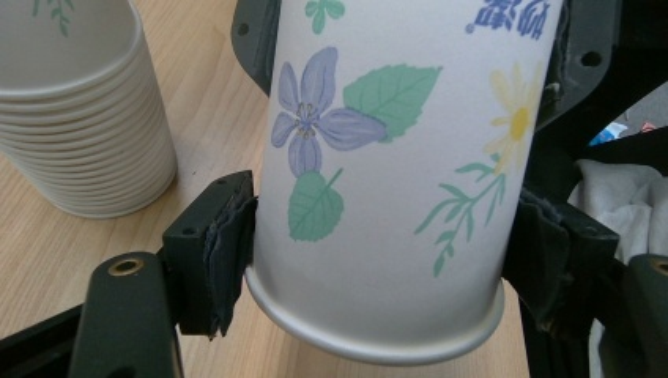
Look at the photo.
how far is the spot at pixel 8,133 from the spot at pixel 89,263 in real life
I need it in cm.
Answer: The distance is about 7.8 cm.
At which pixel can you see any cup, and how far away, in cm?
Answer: 378,158, 5.4 cm
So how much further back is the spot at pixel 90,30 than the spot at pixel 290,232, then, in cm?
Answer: Just about 4.6 cm.
